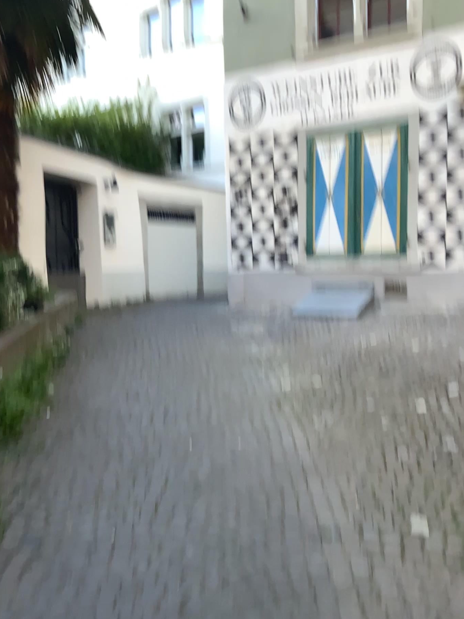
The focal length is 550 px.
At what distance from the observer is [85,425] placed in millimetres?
3388

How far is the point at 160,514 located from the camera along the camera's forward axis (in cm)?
238

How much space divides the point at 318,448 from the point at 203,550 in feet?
3.86

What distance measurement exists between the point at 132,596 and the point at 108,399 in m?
2.15

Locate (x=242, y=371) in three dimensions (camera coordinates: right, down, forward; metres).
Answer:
(0.09, 0.54, 4.83)

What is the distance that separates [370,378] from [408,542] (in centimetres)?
232

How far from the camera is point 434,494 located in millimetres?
2542

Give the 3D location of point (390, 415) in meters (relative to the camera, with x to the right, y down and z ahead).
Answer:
(1.04, 0.69, 3.59)

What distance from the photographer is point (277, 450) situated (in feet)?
10.2

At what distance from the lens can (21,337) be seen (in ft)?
14.1

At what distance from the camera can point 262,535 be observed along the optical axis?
2.26 metres

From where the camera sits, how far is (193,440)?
3207mm

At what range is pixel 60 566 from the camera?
2.03 meters

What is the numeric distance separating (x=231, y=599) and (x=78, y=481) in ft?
3.54

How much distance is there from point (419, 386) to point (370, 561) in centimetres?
225

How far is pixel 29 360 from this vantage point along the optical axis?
418 cm

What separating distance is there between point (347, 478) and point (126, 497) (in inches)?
42.6

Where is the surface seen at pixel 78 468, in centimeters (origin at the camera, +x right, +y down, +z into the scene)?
(-78, 80, 278)
